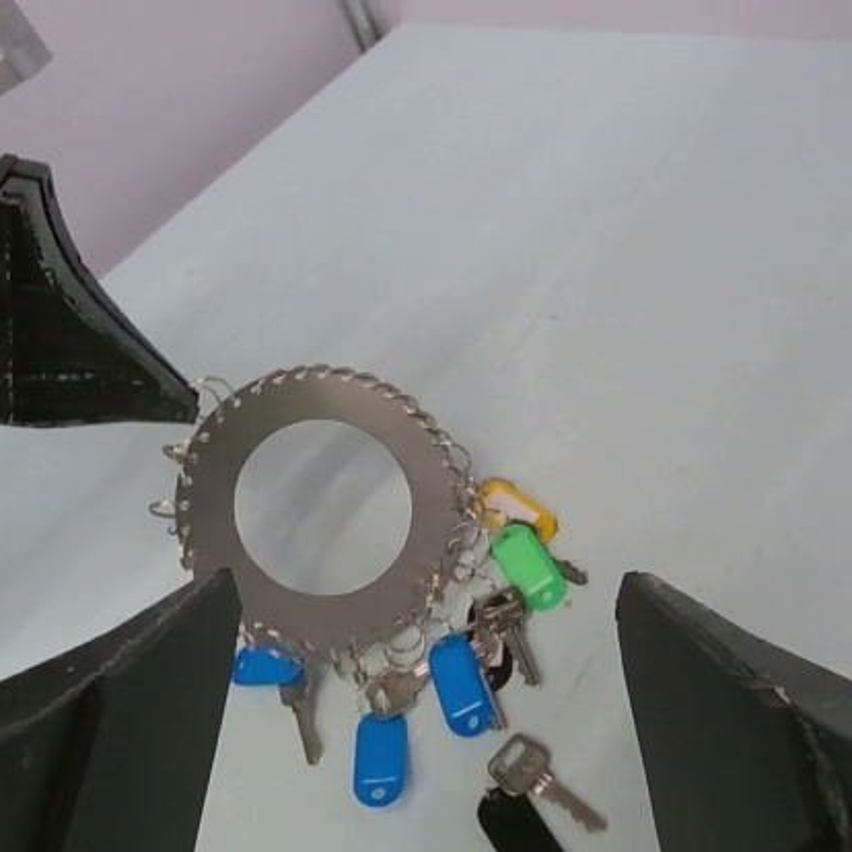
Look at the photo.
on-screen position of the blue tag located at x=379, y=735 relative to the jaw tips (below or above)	below
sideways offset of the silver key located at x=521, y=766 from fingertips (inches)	1.5 right
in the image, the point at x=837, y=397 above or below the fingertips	above
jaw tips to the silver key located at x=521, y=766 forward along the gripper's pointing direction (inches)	1.7
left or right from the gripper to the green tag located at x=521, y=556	right
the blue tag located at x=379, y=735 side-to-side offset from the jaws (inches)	0.9 left
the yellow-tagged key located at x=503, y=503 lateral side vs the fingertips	right
